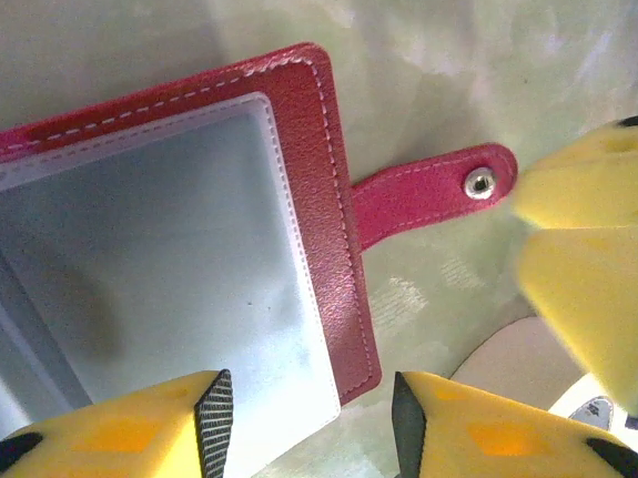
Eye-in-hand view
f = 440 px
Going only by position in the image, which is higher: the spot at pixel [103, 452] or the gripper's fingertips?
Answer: The gripper's fingertips.
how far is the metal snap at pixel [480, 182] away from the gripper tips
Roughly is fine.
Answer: 8 centimeters.
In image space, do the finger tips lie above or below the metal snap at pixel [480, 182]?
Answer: Below.
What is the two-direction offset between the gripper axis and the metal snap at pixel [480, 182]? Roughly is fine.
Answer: Right by 5 centimeters / up by 2 centimeters.
